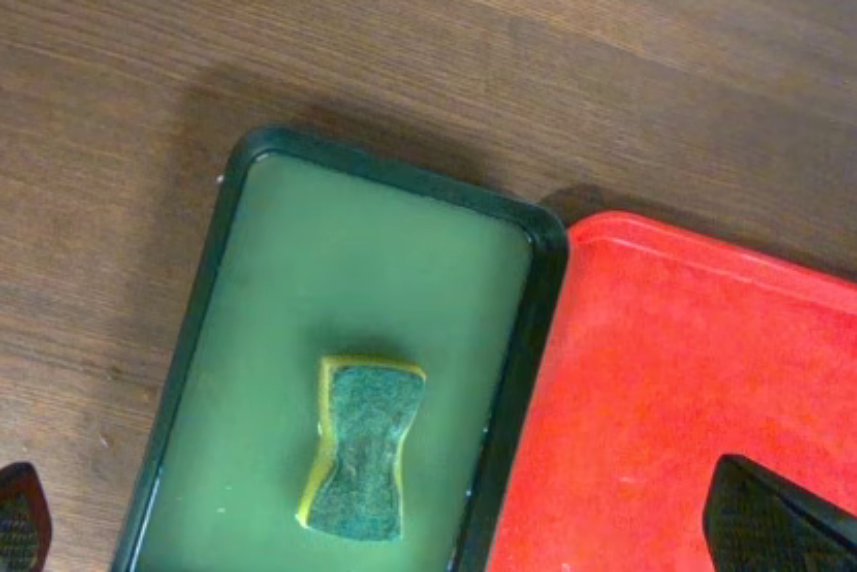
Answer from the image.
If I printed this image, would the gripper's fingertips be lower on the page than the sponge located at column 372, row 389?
yes
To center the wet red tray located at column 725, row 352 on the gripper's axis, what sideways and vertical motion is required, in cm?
21.8 cm to the right and 16.6 cm down
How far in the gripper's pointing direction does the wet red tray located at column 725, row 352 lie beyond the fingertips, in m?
0.283 m
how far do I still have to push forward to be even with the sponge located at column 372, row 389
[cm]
21.9 cm
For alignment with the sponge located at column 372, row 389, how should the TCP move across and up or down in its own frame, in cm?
0.5 cm to the left and 14.7 cm down
